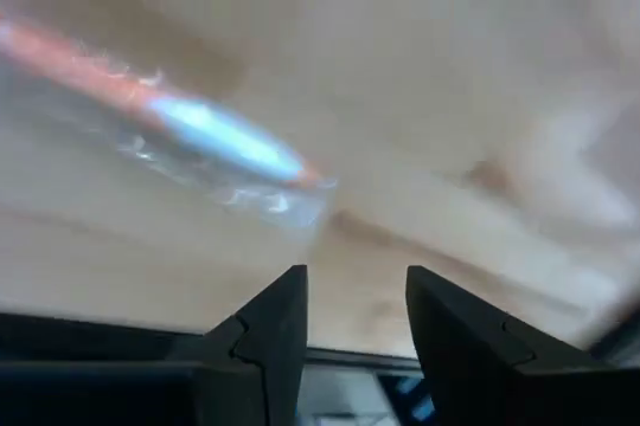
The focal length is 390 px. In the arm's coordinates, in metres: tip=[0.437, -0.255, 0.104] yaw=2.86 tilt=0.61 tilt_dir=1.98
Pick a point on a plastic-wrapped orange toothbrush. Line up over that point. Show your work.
Plastic-wrapped orange toothbrush: pixel (212, 140)
Spot straight below the gripper: (263, 134)
Gap right in the image ≈ -0.022 m
Gap up in the image ≈ 0.003 m
Image right, in the arm's axes = (cos(yaw), sin(yaw)) = (cos(2.86), sin(2.86)) = (-0.961, 0.278)
Image up, in the arm's axes = (-sin(yaw), cos(yaw)) = (-0.278, -0.961)
Move = gap right × image right + gap up × image up = -0.022 × (-0.961, 0.278) + 0.003 × (-0.278, -0.961) = (0.020, -0.009) m
New position = tip + move = (0.437, -0.255) + (0.020, -0.009) = (0.457, -0.264) m
Length of the move = √(0.020² + (-0.009)²) = 0.022 m
Lined up to begin with (within 0.02 m)? 0.022 ≥ 0.02, so no
